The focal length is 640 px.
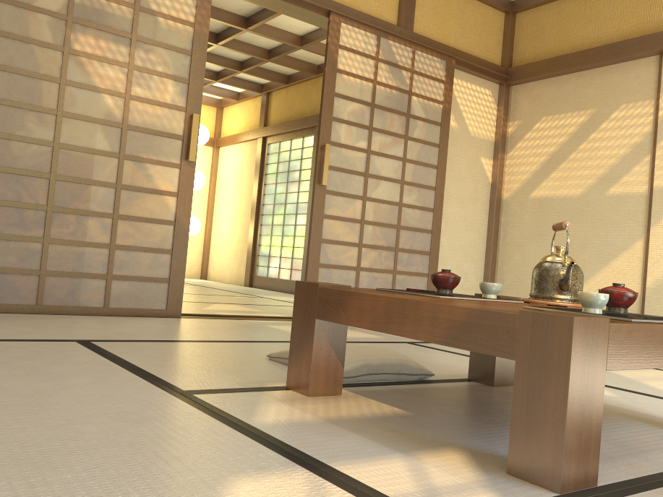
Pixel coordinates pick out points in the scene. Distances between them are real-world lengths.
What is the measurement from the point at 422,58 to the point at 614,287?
3.84 meters

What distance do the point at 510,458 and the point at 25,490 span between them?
37.0 inches

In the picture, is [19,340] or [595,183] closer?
[19,340]

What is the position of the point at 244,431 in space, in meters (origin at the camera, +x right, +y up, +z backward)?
(-0.21, -0.43, -1.51)

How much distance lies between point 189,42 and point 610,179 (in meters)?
3.37

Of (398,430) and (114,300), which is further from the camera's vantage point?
(114,300)

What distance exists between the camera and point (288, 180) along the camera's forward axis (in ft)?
29.2

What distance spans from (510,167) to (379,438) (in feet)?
15.6

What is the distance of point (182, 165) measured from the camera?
13.1ft

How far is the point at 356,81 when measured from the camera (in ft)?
15.8

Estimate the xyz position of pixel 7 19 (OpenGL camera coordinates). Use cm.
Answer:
(-174, 123, -339)

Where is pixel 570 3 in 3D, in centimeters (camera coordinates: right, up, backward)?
(204, 209, -550)

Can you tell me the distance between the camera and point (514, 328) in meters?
1.39

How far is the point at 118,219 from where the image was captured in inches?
149

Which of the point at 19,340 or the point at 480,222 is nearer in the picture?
the point at 19,340

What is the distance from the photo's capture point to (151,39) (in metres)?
3.87

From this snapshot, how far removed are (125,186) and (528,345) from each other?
3.00 metres

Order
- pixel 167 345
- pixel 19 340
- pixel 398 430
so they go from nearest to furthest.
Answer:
pixel 398 430, pixel 19 340, pixel 167 345

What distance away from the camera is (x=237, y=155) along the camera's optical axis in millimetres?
10137

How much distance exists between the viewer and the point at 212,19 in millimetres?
6747

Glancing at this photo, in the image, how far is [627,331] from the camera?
1403 millimetres

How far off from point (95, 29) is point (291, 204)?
17.1ft

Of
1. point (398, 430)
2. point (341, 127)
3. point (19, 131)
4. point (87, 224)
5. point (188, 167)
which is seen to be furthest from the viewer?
point (341, 127)
